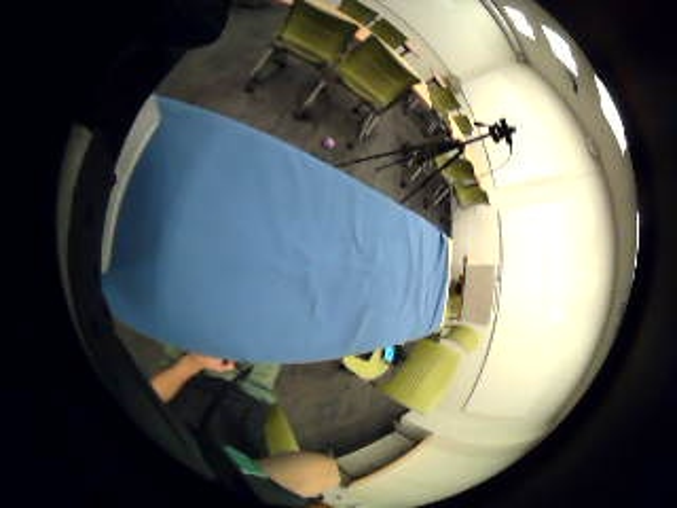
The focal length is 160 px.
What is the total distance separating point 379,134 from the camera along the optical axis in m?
1.536

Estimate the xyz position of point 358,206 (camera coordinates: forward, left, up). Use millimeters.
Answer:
(388, -37, 94)

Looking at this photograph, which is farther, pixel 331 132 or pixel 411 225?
pixel 331 132

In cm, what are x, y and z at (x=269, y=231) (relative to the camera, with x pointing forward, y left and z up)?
(26.6, 13.0, 2.3)

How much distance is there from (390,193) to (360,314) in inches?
57.22

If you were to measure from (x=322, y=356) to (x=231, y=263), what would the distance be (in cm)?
28.8

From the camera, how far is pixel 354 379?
1.350m

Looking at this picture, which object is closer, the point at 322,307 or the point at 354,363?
the point at 322,307

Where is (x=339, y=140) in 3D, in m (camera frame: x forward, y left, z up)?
(1.237, 0.035, 0.905)

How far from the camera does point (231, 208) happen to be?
0.742 ft

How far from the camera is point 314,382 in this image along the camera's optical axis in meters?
1.153

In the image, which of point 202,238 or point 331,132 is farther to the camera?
point 331,132

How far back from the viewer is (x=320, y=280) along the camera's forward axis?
32.9 cm

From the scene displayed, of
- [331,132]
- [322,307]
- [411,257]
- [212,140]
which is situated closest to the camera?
[212,140]

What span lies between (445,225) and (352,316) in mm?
2438

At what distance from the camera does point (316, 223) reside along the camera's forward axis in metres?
0.321

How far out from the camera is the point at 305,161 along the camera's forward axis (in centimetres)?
30.3

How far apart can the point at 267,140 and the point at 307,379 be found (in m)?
1.670

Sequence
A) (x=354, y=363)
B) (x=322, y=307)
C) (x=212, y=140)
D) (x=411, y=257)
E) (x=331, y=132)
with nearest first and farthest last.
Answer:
(x=212, y=140) < (x=322, y=307) < (x=411, y=257) < (x=354, y=363) < (x=331, y=132)

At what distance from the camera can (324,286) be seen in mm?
334

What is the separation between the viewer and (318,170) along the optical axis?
320mm

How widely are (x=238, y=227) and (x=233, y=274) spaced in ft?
0.256

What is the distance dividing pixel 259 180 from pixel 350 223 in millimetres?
214
